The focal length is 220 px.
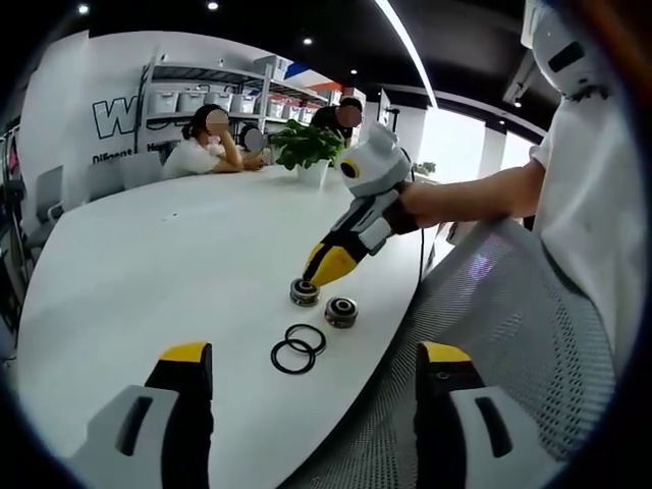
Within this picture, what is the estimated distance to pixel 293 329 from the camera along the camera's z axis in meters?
0.242

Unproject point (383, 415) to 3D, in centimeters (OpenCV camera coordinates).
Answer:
(5.9, 16.0, 15.4)

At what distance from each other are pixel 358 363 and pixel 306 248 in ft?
0.858

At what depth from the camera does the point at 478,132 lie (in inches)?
150.61

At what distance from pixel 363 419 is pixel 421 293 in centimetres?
24.6

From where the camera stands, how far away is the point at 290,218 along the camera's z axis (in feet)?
1.831

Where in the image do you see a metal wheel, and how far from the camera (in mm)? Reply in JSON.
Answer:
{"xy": [304, 291], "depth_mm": 281}

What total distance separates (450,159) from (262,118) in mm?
4599

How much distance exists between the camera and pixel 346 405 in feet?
0.531

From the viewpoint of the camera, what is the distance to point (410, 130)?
4.766 metres

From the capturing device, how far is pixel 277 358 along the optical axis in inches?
7.99

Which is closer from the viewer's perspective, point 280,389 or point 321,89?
point 280,389

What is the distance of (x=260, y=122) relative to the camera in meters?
2.268

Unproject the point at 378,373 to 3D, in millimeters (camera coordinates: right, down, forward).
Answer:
(64, 141, 208)

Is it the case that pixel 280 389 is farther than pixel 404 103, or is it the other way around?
pixel 404 103

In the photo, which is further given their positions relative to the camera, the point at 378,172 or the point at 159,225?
the point at 159,225

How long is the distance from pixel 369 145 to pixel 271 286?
0.758 ft

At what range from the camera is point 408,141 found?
4868mm
